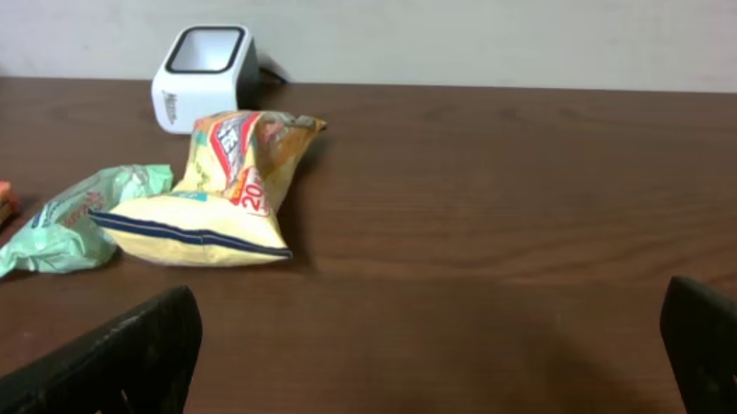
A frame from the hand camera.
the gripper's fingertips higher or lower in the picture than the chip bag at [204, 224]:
lower
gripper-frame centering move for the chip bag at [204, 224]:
140 millimetres left; 86 millimetres down
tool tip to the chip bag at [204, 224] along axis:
172 millimetres
